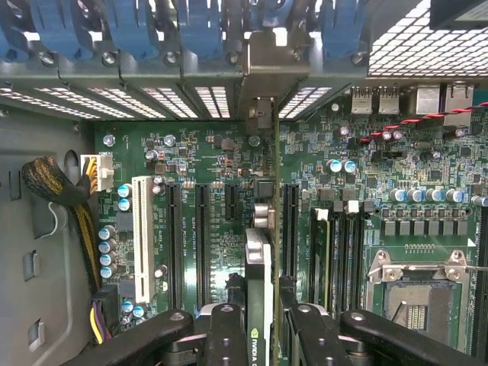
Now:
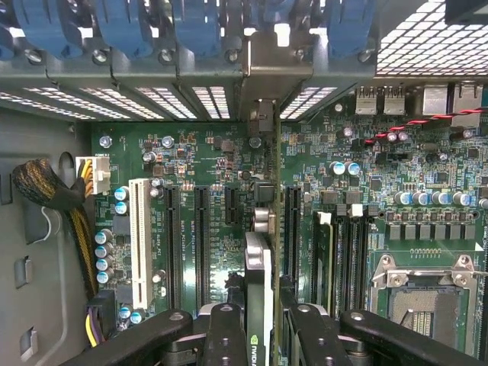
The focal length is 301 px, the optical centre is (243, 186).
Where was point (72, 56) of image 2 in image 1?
[83, 58]
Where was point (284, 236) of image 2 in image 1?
[282, 232]
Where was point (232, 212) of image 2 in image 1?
[232, 208]
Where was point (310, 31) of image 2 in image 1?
[306, 35]
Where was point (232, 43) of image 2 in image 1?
[233, 46]
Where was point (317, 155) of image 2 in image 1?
[314, 154]
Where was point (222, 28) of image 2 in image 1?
[223, 32]
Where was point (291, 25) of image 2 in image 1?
[288, 29]
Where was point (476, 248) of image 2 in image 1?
[469, 244]
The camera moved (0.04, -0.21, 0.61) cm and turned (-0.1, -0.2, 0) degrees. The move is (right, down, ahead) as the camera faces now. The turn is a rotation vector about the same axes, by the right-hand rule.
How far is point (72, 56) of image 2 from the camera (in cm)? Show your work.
Match in image 1: (83, 58)
Lens distortion: small
Corrected for the turn = (83, 58) rotated by (0.1, 0.2, 0) degrees = (84, 58)
Disparity in x = 84 - 72 = 12 px
Pixels from centre = 84 - 243 = -159 px
Depth = (focal length * move right - pixels from centre * move ahead) / disparity = (301 * 0.04 - (-159) * 0.61) / 12 = (12.04 - (-96.99)) / 12 = 109.03 / 12 = 9.1 cm
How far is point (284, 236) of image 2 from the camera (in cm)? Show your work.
Match in image 1: (282, 232)
Lens distortion: small
Corrected for the turn = (282, 232) rotated by (0.1, 0.2, 0) degrees = (283, 231)
Disparity in y = 231 - 236 = -5 px, too small to triangulate
Depth: about 20.6 cm
